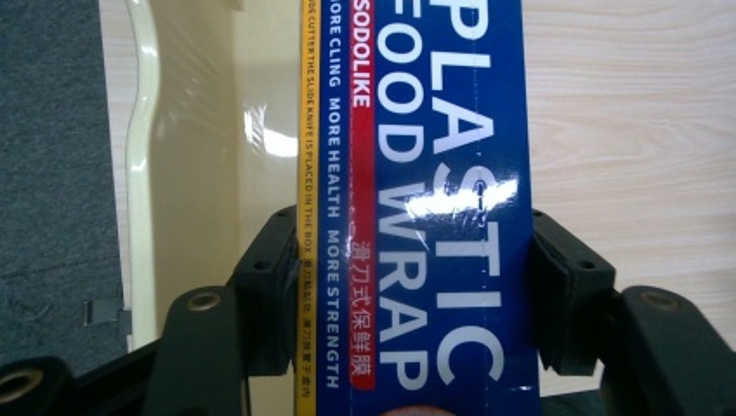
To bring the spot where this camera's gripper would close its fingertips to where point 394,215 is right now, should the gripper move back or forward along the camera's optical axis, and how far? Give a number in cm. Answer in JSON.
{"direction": "back", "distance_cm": 2.8}

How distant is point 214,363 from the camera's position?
5.3 cm

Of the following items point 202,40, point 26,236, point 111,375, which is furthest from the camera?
point 26,236

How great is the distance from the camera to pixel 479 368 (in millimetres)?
81

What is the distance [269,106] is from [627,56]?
34.3 centimetres

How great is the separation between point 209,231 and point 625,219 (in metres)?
0.381

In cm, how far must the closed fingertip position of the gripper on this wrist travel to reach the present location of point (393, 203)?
3.0

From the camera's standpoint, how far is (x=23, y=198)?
86.3 cm

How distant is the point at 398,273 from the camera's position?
0.083 metres

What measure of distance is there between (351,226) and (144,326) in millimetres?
141

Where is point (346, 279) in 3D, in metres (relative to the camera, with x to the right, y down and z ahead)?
(-0.005, 0.016, 0.083)

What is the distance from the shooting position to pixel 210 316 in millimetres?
63

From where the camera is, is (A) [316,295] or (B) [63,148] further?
(B) [63,148]

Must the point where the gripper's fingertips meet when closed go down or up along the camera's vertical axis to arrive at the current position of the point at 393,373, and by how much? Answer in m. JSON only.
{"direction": "down", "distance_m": 0.028}

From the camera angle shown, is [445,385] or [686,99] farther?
[686,99]

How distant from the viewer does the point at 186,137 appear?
215 millimetres

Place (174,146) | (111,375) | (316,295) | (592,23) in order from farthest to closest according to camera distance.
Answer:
(592,23), (174,146), (316,295), (111,375)

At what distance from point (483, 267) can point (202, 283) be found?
19.6 centimetres

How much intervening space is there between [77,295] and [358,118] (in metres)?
1.083

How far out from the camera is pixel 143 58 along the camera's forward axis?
7.13 inches

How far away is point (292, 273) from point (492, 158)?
2.08 inches

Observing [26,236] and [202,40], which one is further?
[26,236]

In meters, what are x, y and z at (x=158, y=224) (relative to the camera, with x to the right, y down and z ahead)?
(-0.099, 0.008, 0.178)

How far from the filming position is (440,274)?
0.084 m

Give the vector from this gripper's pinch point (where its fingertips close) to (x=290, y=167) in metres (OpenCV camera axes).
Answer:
(-0.076, -0.043, 0.210)

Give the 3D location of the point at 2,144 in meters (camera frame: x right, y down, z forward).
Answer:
(-0.834, -0.145, 0.855)

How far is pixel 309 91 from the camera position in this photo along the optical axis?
0.088 meters
